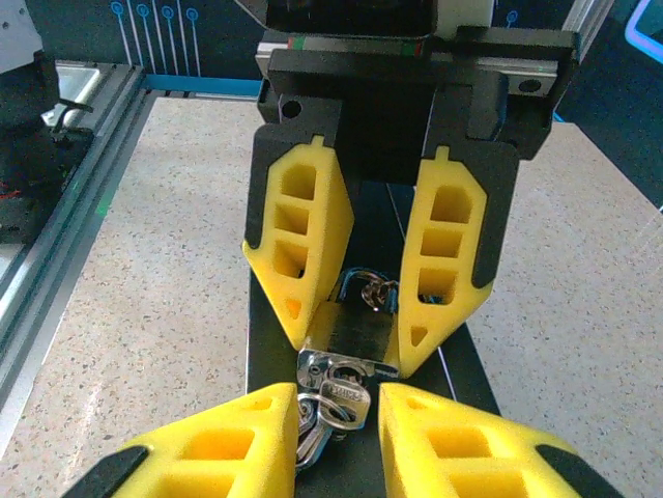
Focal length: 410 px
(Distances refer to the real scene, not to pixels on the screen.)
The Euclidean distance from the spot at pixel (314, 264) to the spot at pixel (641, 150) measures 666 millimeters.
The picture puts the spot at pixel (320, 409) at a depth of 114 millimeters.
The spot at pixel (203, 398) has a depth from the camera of 306 millimeters.
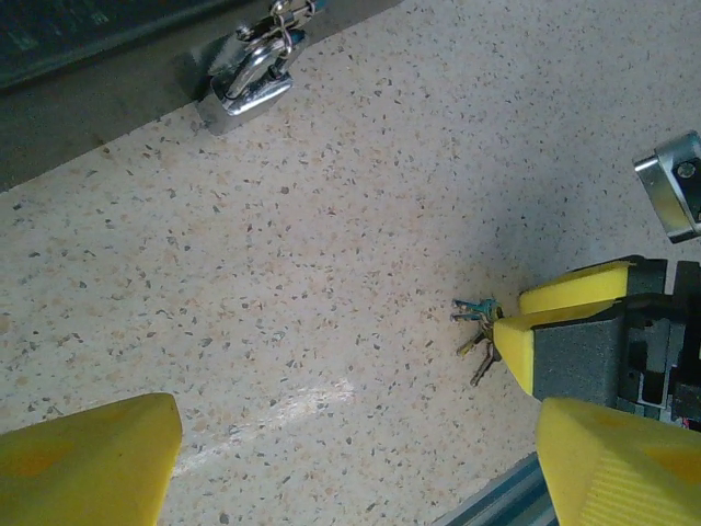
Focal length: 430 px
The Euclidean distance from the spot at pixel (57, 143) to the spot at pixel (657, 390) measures 229 millimeters.
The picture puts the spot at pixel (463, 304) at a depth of 239 millimeters.
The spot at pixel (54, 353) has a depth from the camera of 142 millimeters.
